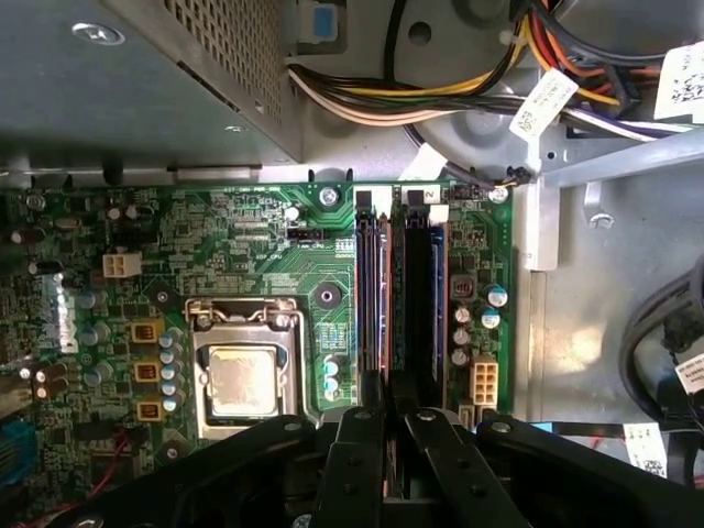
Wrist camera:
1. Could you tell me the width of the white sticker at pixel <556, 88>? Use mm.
Looks like 13 mm.
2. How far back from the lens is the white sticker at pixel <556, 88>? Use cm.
I'd say 15.2 cm.
